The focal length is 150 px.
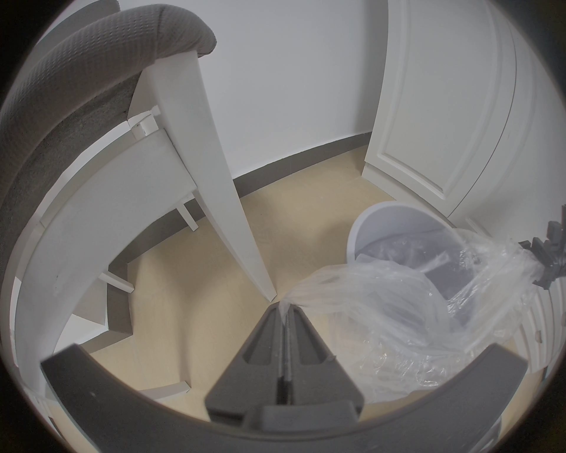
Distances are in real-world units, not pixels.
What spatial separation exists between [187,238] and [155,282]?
0.632 ft

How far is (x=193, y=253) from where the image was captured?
1.497 feet

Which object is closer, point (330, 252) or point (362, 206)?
point (330, 252)

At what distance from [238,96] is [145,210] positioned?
47.1cm

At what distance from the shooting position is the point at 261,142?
1.641ft

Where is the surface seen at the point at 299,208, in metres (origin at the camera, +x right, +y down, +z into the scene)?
(0.058, -0.066, 0.550)

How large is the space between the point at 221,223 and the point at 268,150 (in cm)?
51.0

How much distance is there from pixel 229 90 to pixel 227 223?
1.449 feet

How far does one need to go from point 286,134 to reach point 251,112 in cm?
17.1

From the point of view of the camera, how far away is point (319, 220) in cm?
51.2

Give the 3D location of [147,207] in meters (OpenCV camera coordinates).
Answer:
(-0.073, -0.011, 0.064)

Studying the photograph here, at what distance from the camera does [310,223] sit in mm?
505

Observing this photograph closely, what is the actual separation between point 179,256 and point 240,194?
0.327m

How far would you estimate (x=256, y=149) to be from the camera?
510mm

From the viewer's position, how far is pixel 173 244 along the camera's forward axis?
48.2cm

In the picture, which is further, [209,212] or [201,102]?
[209,212]

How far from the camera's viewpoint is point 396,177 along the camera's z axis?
49.1cm

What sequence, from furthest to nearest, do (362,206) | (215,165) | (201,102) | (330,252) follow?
(362,206) > (330,252) > (215,165) > (201,102)

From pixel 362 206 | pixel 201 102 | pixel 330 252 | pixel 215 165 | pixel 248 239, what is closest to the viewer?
pixel 201 102

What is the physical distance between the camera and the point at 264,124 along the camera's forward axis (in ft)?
1.503

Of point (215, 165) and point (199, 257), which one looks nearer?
point (215, 165)

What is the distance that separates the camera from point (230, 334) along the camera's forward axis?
1.019 feet

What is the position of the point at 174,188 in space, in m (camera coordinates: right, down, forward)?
(-0.061, -0.022, 0.073)
